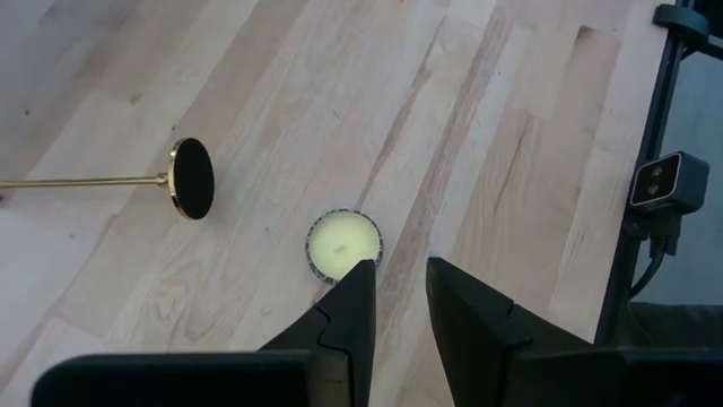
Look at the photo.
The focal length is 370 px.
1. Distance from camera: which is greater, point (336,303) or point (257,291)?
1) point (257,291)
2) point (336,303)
1) point (257,291)
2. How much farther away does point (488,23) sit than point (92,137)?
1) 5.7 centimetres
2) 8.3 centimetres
1) 5.7 centimetres
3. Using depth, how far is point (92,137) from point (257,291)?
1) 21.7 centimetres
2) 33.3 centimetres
1) 21.7 centimetres
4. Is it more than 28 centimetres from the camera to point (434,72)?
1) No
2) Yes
2) Yes
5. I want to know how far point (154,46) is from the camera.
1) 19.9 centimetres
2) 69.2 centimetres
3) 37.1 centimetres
3) 37.1 centimetres
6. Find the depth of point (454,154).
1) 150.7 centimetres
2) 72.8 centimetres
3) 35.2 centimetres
3) 35.2 centimetres
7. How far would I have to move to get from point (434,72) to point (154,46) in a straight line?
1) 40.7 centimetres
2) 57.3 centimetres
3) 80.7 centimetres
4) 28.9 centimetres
4) 28.9 centimetres
